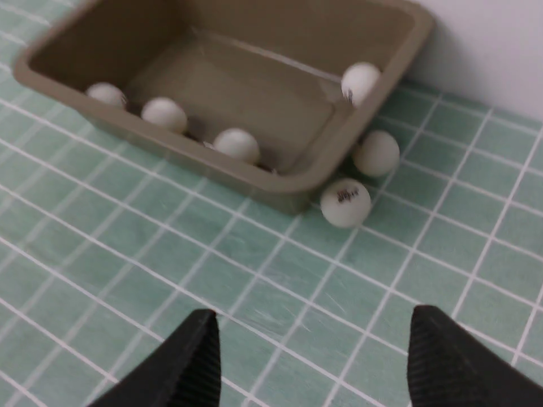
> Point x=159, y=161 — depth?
339 mm.
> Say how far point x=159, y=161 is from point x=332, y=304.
146 mm.
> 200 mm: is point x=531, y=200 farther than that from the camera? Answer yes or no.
Yes.
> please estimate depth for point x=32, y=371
292 mm.
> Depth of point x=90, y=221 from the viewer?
326 mm.
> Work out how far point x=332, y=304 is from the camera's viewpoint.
286 mm.
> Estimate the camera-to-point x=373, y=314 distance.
283 mm.
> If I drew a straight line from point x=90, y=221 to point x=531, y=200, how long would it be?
268 mm.
